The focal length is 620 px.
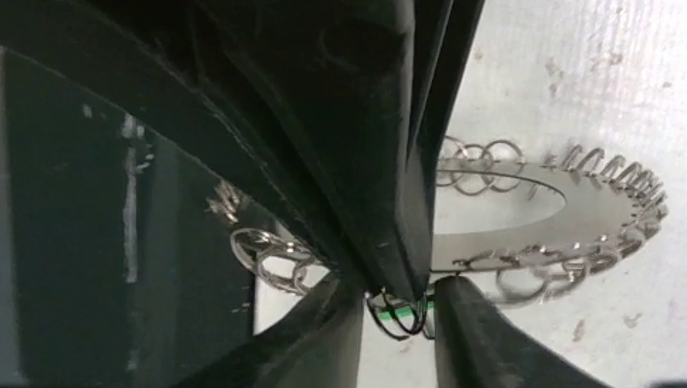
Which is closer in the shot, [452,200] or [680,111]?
[680,111]

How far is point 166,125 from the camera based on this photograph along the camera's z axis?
3.26 inches

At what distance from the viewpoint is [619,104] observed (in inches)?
9.77

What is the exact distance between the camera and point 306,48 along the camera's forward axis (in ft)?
0.203

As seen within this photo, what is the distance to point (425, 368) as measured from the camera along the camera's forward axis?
297 millimetres

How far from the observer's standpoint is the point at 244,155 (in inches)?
3.42

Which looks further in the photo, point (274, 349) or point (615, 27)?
point (615, 27)

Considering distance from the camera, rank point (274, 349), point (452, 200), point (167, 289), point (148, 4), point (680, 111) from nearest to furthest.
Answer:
point (148, 4)
point (274, 349)
point (680, 111)
point (452, 200)
point (167, 289)

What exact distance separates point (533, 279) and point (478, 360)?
7.83 inches

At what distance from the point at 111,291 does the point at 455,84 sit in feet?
0.869

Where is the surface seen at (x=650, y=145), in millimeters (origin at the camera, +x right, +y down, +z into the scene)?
(130, -21, 248)

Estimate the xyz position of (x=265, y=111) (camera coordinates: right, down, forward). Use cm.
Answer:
(-0.9, -1.0, 7.9)

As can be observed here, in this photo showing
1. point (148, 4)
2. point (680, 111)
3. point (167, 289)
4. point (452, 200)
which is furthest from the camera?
point (167, 289)

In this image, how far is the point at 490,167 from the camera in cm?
27.0

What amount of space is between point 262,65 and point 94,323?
313 millimetres

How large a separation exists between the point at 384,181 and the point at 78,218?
0.918 feet

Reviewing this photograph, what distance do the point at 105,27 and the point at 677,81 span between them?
24.1cm

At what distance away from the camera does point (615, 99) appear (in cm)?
24.8

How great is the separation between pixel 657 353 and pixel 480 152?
12.2cm

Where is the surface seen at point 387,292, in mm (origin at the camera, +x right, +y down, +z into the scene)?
(9, 20, 126)

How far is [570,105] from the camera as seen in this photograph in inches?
9.98

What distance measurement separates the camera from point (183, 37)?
0.219 feet
